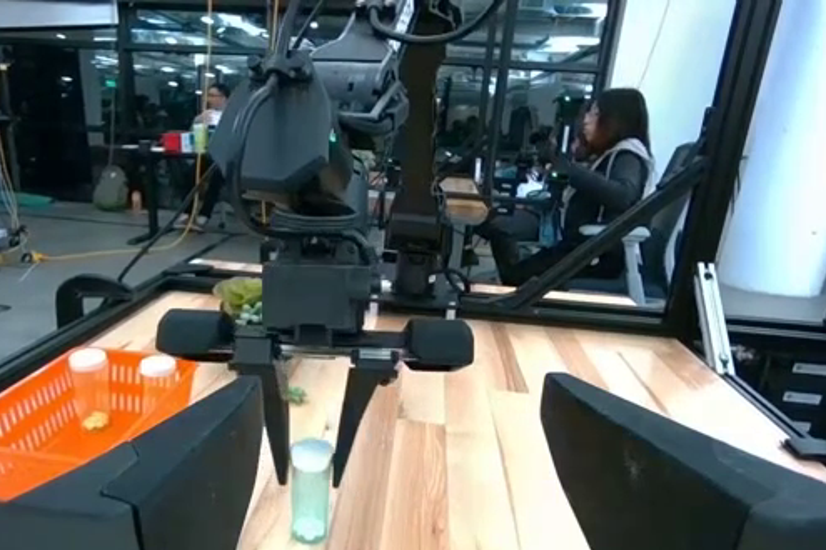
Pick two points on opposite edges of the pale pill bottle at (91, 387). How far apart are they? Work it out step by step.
Real size ≈ 5.4 cm
Edge pixels: (85, 348), (96, 412)
Size in pixels = √((96 − 85)² + (412 − 348)²) = 65 px
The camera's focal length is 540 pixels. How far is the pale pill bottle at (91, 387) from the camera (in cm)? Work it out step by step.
Depth = focal length × real size / size in pixels = 540 × 5.4 / 65 = 44.9 cm
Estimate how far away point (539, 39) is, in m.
3.485
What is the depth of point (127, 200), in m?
4.249
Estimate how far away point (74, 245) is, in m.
3.734
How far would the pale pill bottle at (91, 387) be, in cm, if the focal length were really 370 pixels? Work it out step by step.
Depth = focal length × real size / size in pixels = 370 × 5.4 / 65 = 30.7 cm
